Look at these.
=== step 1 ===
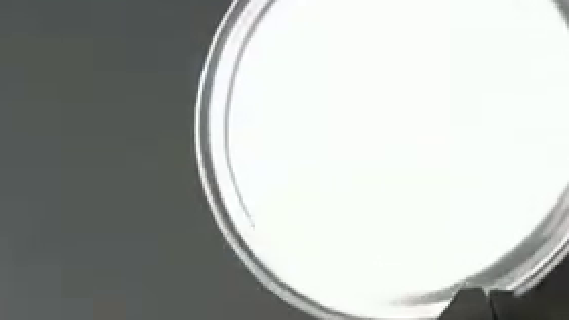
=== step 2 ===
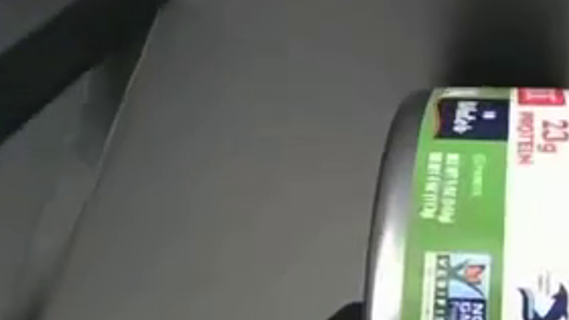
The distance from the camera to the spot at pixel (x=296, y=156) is 17.4 cm.
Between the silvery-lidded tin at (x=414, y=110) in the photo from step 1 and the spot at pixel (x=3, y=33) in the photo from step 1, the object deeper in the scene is the spot at pixel (x=3, y=33) in the photo from step 1.
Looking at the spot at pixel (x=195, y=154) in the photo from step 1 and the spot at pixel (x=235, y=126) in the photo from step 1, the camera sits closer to the spot at pixel (x=235, y=126) in the photo from step 1.
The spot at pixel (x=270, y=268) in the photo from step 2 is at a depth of 20.7 cm.
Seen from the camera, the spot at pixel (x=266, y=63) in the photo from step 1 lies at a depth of 13.4 cm.
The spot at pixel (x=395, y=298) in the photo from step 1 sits 12.2 cm from the camera.
